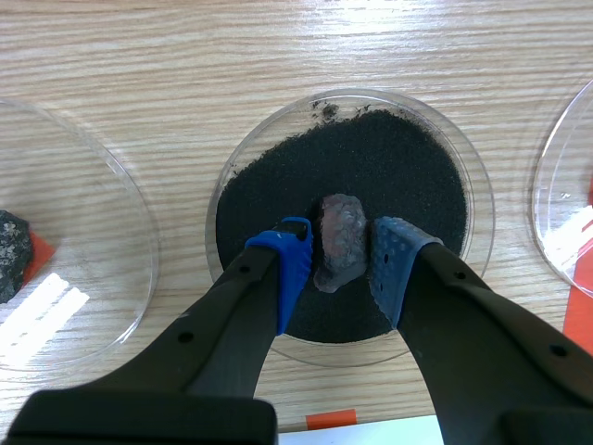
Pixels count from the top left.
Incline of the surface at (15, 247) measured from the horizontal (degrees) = 82
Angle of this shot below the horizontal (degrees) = 75
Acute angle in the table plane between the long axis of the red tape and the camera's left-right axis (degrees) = 4
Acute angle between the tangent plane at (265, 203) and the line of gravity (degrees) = 87
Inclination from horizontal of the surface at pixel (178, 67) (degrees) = 0
